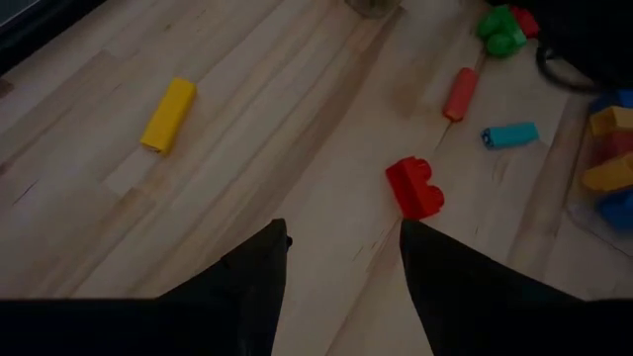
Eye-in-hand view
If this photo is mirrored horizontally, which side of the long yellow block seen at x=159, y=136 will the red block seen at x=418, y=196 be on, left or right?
left
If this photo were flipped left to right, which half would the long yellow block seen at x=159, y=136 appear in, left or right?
right
